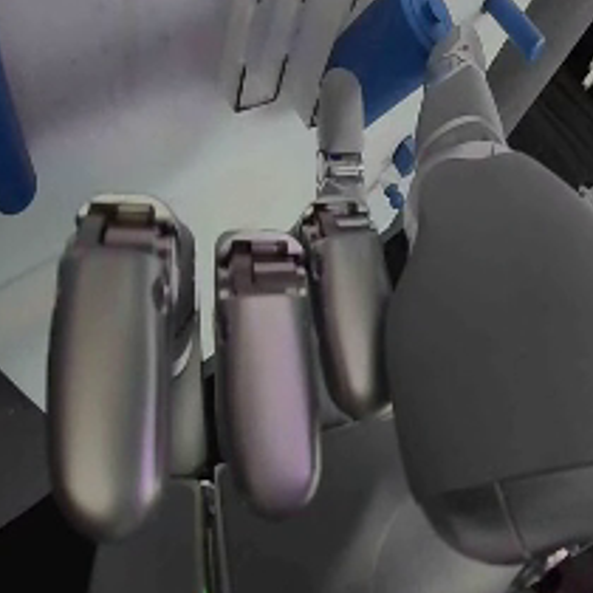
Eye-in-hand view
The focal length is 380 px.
Prompt: Can you see whether the spot at pixel (x=66, y=136) or the spot at pixel (x=498, y=43) is farther from the camera?
Response: The spot at pixel (x=498, y=43)

Prompt: Not the pixel distance, the real one: how far is the spot at pixel (x=190, y=125) from the spot at pixel (x=286, y=46) in centimeters?
Response: ~4.6 cm

Prompt: What's the depth to the spot at pixel (x=210, y=80) in centimeters?
Response: ~13.0 cm

Prompt: How far into the scene is the spot at pixel (x=190, y=125), counting from the camera in centimeters?
Response: ~14.1 cm

Prompt: Tell me if the spot at pixel (x=286, y=46) is farther away than the spot at pixel (x=187, y=136). Answer yes or no.
Response: No

